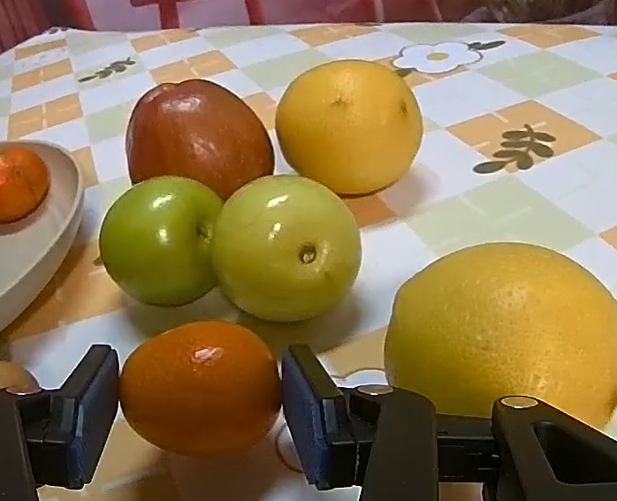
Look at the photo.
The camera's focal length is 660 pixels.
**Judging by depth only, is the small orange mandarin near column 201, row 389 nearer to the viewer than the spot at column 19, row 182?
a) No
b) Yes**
b

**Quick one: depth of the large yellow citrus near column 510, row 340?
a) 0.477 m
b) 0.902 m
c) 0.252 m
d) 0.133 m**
d

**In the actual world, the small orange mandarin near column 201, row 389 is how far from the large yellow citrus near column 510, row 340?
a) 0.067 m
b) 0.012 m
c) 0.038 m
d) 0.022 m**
a

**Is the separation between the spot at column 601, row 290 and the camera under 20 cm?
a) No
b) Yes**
b

